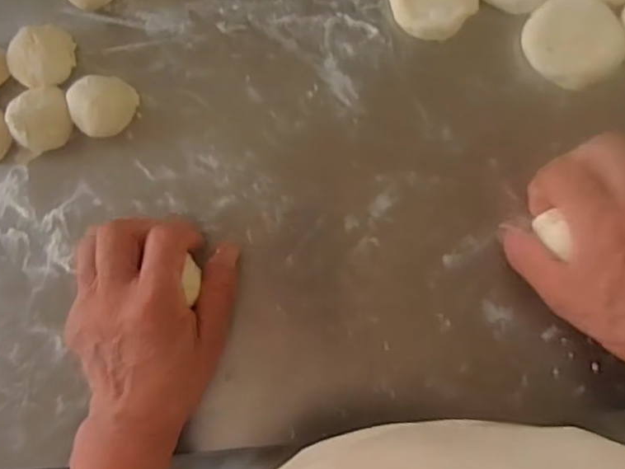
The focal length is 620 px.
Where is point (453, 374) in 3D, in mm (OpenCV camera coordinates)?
(89, 90, 425)

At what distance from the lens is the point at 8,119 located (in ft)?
1.263

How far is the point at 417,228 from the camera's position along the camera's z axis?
1.402ft

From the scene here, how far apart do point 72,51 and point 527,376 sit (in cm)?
37.6

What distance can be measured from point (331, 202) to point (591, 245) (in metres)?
0.156

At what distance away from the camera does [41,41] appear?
1.269ft

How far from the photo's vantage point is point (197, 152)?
42.4cm

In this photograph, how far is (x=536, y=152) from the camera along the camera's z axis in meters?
0.431

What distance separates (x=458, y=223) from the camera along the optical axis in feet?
1.404

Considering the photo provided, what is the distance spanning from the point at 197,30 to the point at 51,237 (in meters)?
0.181

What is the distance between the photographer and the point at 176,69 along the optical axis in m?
0.424

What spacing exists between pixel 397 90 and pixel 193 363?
22.7cm

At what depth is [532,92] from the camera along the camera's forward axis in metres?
0.427

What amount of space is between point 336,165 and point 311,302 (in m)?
0.095

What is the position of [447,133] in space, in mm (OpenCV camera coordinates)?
(89, -70, 429)

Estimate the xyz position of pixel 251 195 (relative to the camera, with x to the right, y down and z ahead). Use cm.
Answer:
(-4.4, -2.8, 42.2)

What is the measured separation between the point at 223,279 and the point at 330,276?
7.5 cm

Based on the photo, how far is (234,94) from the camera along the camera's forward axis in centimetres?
42.4
